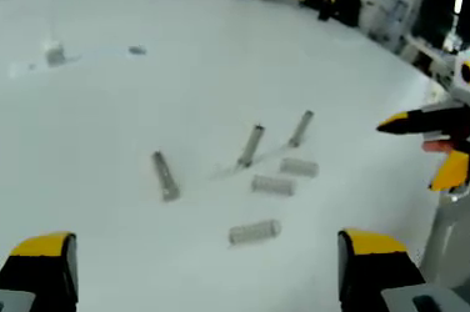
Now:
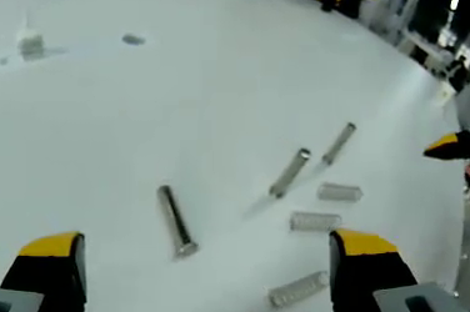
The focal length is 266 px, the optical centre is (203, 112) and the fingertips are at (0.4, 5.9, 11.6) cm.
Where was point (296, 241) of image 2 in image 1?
[257, 197]
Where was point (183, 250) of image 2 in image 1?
[167, 195]
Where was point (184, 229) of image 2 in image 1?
[169, 180]
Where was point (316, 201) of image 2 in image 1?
[278, 171]
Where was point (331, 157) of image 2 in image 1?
[297, 141]
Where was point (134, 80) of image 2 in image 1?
[139, 79]
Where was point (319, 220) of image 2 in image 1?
[276, 183]
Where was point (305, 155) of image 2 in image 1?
[259, 130]
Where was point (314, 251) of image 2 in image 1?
[271, 205]
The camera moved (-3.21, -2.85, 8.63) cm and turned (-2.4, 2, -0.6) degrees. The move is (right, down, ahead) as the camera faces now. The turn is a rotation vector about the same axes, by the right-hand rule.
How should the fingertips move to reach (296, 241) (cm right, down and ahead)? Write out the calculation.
Match in image 1: (257, 197)
Lens distortion: too large to triangulate
Depth by eye ≈ 20.2 cm
Right of the camera ≈ 8.1 cm
Down from the camera ≈ 11.3 cm
From the fingertips = (right, down, depth) - fingertips = (8.1, 11.3, 20.2) - (0.4, 5.9, 11.6) = (7.7, 5.4, 8.6) cm
Between the fingers? no
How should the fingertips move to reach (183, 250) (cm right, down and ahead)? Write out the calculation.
Match in image 1: (167, 195)
Lens distortion: too large to triangulate
Depth by eye ≈ 17.1 cm
Right of the camera ≈ -1.5 cm
Down from the camera ≈ 9.9 cm
From the fingertips = (right, down, depth) - fingertips = (-1.5, 9.9, 17.1) - (0.4, 5.9, 11.6) = (-1.9, 4.0, 5.5) cm
Between the fingers? no
